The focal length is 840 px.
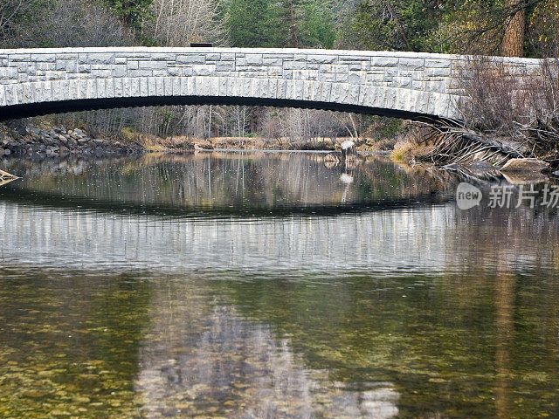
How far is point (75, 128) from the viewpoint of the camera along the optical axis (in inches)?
1675

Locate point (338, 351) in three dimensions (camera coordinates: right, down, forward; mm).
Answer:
(294, 707, 4209)

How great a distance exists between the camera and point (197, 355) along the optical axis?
410 centimetres

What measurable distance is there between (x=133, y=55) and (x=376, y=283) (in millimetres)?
15374

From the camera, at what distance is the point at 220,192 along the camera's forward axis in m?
14.8

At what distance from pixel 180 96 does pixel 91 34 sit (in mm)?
21702

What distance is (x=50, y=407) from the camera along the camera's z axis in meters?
3.40

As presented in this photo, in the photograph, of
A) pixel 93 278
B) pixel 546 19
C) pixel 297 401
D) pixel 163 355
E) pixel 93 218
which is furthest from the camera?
pixel 546 19

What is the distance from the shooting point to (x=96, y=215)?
34.7ft

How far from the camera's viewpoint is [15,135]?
115 feet

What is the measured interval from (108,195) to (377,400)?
1078 centimetres

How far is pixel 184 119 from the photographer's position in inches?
2187

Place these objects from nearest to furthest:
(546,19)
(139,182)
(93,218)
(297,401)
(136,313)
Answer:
(297,401), (136,313), (93,218), (139,182), (546,19)

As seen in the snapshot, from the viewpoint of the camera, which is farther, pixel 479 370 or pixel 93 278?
pixel 93 278

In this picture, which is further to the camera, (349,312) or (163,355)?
(349,312)

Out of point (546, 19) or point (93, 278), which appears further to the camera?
point (546, 19)

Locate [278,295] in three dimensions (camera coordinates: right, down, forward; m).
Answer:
(-0.01, 0.56, 5.53)

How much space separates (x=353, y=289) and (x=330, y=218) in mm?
4662

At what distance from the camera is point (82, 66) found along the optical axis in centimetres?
2026

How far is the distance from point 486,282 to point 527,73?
15341 mm

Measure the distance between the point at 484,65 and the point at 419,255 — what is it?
13731 millimetres

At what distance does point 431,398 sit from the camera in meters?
3.50

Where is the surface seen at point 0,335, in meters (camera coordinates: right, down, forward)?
(-1.47, 0.66, 4.49)
